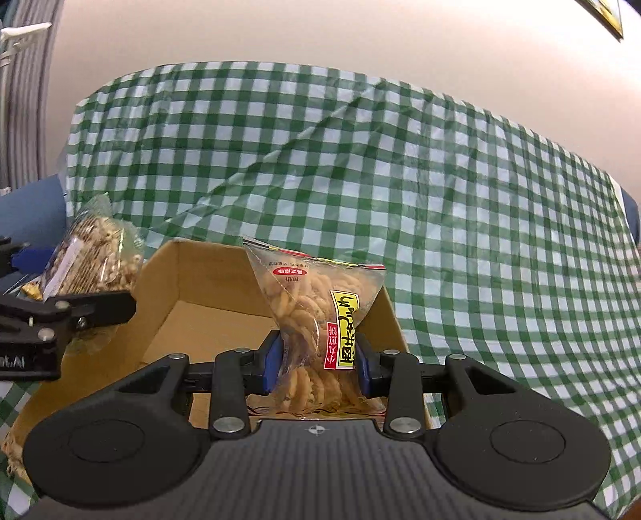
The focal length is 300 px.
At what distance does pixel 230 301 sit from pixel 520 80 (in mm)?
1015

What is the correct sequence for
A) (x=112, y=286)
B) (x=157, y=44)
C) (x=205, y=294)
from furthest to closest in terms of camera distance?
(x=157, y=44) > (x=205, y=294) > (x=112, y=286)

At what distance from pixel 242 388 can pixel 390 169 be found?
0.597 metres

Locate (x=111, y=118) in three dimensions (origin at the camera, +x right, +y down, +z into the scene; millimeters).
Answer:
(-477, -348, 508)

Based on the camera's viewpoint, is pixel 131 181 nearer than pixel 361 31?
Yes

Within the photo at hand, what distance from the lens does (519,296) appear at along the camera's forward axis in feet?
1.769

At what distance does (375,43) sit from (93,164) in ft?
2.501

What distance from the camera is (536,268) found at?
0.561 metres

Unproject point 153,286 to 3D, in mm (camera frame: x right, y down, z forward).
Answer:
(-198, 22, 324)

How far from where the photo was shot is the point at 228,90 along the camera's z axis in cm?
55.0

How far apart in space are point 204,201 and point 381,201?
0.360m

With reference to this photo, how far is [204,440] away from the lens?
5.2 cm

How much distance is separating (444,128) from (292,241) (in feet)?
1.425

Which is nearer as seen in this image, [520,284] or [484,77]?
[520,284]

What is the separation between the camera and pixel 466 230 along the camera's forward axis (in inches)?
22.69

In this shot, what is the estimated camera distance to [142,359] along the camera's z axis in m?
0.297

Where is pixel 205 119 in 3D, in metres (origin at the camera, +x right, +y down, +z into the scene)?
(-0.242, -0.322, 0.558)

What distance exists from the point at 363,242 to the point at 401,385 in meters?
0.490

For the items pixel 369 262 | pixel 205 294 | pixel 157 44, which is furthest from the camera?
pixel 157 44

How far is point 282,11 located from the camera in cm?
58.2

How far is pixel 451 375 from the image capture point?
0.080 m

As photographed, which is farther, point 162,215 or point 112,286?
point 162,215

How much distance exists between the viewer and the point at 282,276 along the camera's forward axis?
0.133 m
